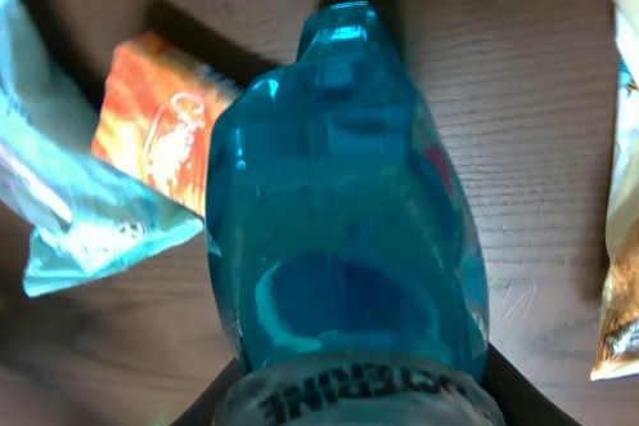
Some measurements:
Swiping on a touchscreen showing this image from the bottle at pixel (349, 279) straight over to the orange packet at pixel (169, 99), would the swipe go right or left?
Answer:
left
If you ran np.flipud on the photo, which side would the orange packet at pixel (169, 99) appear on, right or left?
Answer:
left
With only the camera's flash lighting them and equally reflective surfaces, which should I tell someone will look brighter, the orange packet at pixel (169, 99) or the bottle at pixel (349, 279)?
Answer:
the bottle
